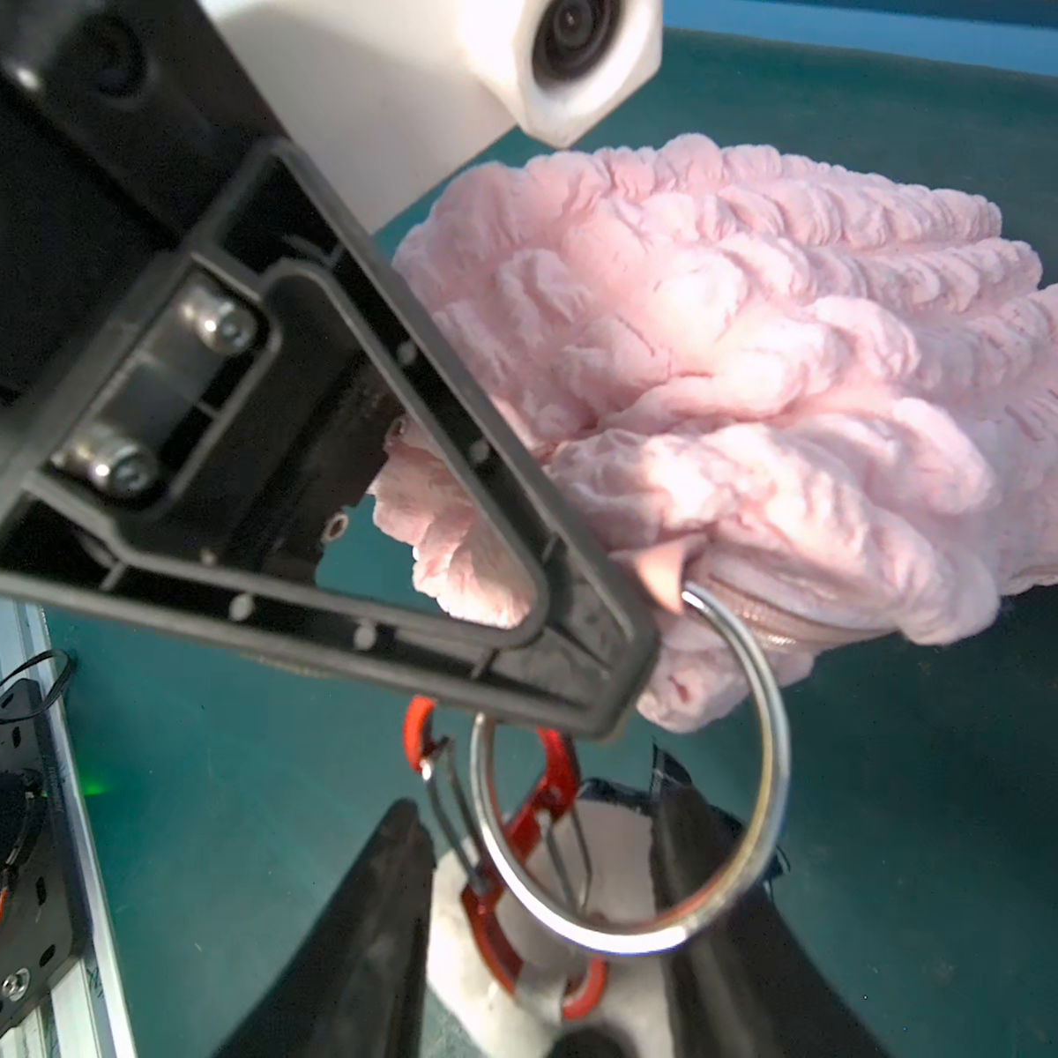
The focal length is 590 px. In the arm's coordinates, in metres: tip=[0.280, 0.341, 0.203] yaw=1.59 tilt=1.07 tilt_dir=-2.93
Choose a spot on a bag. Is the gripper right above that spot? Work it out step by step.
Bag: pixel (775, 366)
Where the gripper would land: (678, 890)
Offset right in the image ~ 0.052 m
Offset up in the image ~ 0.070 m
Image right, in the arm's axes = (cos(yaw), sin(yaw)) = (cos(1.59), sin(1.59)) = (-0.019, 1.000)
Image up, in the arm's axes = (-sin(yaw), cos(yaw)) = (-1.000, -0.019)
Move = offset right * image right + offset up * image up = 0.052 * (-0.019, 1.000) + 0.070 * (-1.000, -0.019) = (-0.071, 0.051) m
New position = tip + move = (0.280, 0.341) + (-0.071, 0.051) = (0.209, 0.392) m
Distance to move = sqrt((-0.071)**2 + 0.051**2) = 0.087 m
Lined up (within 0.02 m)? 0.087 >= 0.02, so no
